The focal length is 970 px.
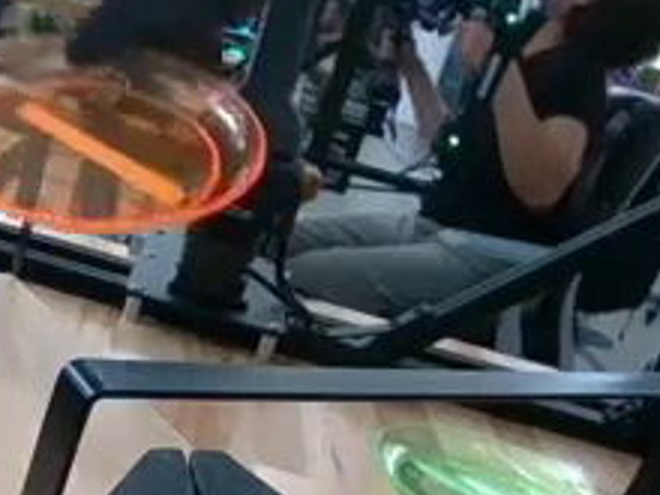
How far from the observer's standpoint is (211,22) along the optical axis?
493 millimetres

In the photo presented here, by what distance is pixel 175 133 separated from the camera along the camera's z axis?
45.8 centimetres

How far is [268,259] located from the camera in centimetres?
78.5

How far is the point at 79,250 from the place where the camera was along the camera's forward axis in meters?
0.79

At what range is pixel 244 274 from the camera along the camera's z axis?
0.75 m

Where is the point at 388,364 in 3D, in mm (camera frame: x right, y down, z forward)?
(41, 89, 756)

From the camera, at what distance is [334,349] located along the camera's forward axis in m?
0.74

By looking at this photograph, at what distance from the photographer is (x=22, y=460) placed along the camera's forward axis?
0.39 meters

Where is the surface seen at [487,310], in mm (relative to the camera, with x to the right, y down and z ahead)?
(112, 48, 764)

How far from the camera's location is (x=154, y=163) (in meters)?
0.45

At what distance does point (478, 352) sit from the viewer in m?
0.81
